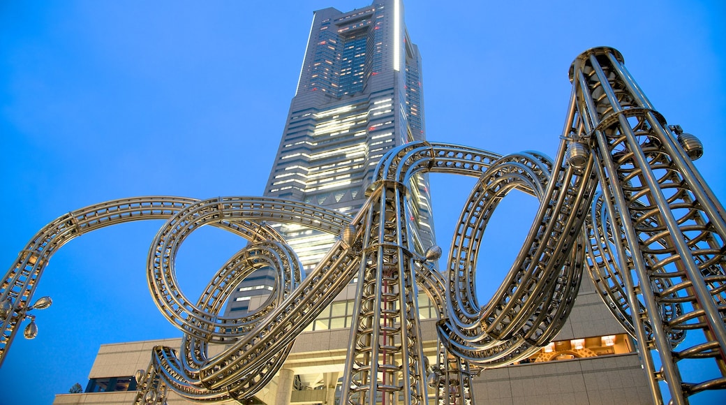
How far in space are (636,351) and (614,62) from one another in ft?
65.1

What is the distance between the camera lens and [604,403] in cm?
2144

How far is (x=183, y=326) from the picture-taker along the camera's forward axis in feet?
55.1

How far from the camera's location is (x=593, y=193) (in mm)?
9094

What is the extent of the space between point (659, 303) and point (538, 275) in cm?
466

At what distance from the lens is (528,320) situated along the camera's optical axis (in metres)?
11.5

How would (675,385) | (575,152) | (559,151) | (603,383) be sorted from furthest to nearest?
(603,383)
(559,151)
(575,152)
(675,385)

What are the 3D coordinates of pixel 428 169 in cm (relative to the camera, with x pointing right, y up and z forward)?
(228, 114, 1510)

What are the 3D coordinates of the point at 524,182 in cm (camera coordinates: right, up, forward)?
(505, 62, 1368)

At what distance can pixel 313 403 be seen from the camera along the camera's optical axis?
3575 centimetres

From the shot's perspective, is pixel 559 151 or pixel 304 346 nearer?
pixel 559 151

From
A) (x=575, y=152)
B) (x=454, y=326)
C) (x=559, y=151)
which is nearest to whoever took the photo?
(x=575, y=152)

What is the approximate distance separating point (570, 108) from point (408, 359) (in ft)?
21.0

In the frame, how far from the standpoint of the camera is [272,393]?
3048 cm

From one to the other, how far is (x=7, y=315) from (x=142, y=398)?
662 cm

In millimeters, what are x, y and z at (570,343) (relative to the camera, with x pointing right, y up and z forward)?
(11403, -7761, 24016)

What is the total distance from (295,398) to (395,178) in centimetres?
2794

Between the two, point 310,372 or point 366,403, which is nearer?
point 366,403

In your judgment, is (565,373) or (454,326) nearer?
(454,326)

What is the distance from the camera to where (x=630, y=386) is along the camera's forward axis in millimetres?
21391

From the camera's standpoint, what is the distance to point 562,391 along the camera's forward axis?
22.5m

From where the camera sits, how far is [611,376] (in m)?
22.0

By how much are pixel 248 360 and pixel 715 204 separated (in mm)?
14705
